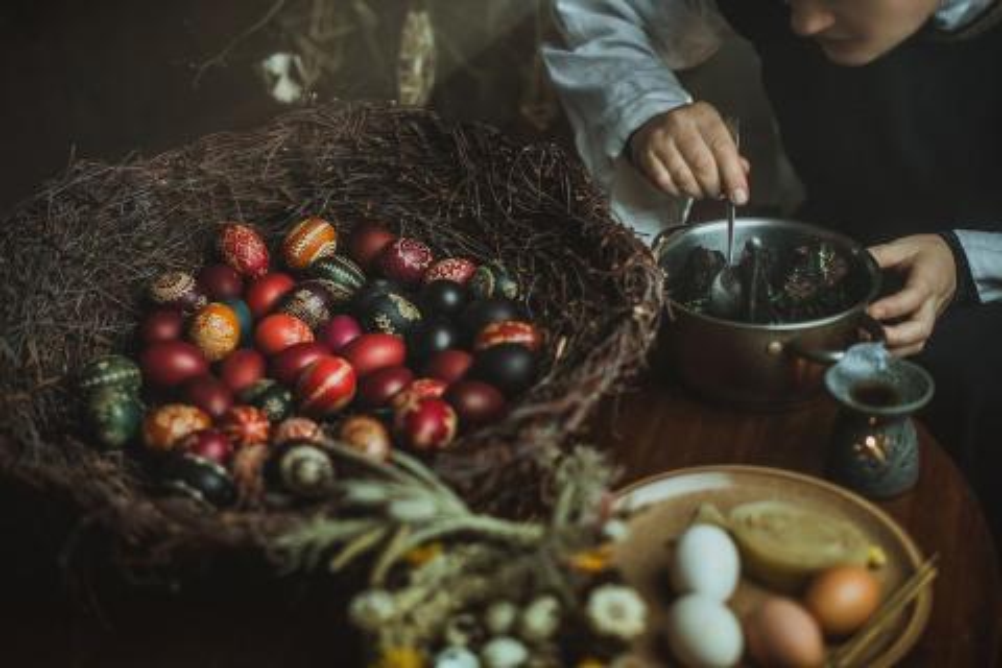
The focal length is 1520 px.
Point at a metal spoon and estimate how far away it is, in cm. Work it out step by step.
Pixel: (727, 274)
Edge pixels: (725, 316), (735, 120)
Size in pixels = √((735 - 725)² + (316 - 120)²) = 196 px
Actual size ≈ 16.8 cm
Depth = focal length · actual size / size in pixels = 1520 · 16.8 / 196 = 130.3 cm
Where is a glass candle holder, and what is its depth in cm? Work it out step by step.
Pixel: (875, 420)
Edge pixels: (875, 497), (877, 345)
Size in pixels = √((877 - 875)² + (497 - 345)²) = 152 px
Actual size ≈ 12.0 cm
Depth = focal length · actual size / size in pixels = 1520 · 12.0 / 152 = 120.0 cm
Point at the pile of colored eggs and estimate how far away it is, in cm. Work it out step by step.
Pixel: (309, 360)
Edge pixels: (88, 406), (531, 322)
Size in pixels = √((531 - 88)² + (406 - 322)²) = 451 px
Actual size ≈ 38.4 cm
Depth = focal length · actual size / size in pixels = 1520 · 38.4 / 451 = 129.4 cm
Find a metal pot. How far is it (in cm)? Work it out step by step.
Pixel: (760, 343)
Edge pixels: (662, 335), (875, 295)
Size in pixels = √((875 - 662)² + (335 - 295)²) = 217 px
Actual size ≈ 17.9 cm
Depth = focal length · actual size / size in pixels = 1520 · 17.9 / 217 = 125.4 cm
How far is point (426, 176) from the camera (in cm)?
146.2
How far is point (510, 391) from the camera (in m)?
1.23
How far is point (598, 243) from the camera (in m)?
1.30
